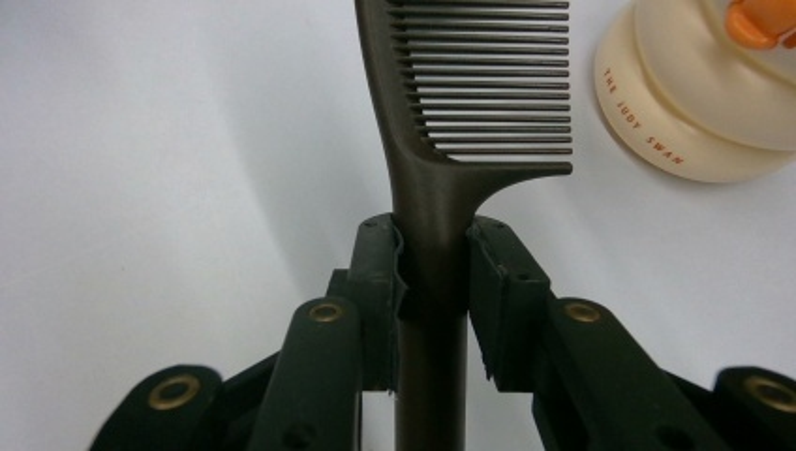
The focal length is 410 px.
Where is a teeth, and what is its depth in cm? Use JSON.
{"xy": [481, 51], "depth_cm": 8.7}
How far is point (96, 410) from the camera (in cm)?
15.2
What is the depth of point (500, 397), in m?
0.16
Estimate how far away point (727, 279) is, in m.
0.18
